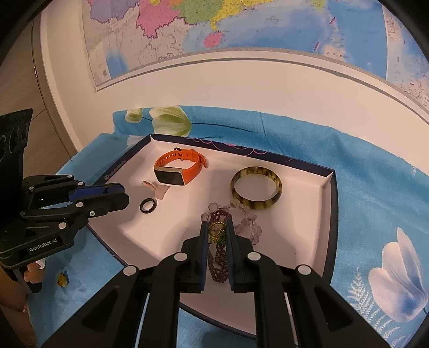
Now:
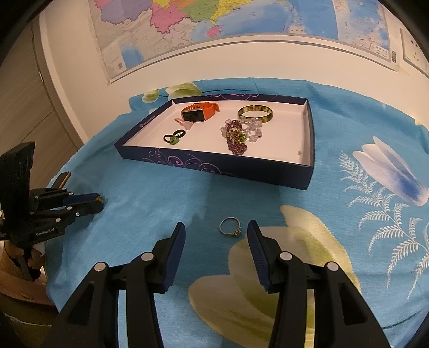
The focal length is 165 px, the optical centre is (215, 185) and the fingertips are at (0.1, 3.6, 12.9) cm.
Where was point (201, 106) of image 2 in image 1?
[184, 156]
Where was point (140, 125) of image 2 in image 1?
[106, 176]
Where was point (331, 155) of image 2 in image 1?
[345, 279]
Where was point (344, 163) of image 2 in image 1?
[354, 291]
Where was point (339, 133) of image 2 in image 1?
[362, 234]
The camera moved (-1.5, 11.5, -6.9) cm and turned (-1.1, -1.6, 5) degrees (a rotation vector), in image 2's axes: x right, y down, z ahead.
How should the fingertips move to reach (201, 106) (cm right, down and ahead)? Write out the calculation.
Match in image 1: (184, 156)
Lens distortion: too large to triangulate
Depth ≈ 30.9 cm
Right of the camera ≈ -2.8 cm
Down from the camera ≈ -16.2 cm
Offset = (right, down, depth) - fingertips = (-2.8, -16.2, 30.9) - (0.1, 3.6, 12.9) = (-2.9, -19.8, 18.0) cm
Between the fingers? no
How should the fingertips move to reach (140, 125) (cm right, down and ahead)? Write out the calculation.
Match in image 1: (106, 176)
Lens distortion: too large to triangulate
Depth ≈ 28.5 cm
Right of the camera ≈ -14.7 cm
Down from the camera ≈ -11.8 cm
Offset = (right, down, depth) - fingertips = (-14.7, -11.8, 28.5) - (0.1, 3.6, 12.9) = (-14.8, -15.4, 15.6) cm
Between the fingers? no
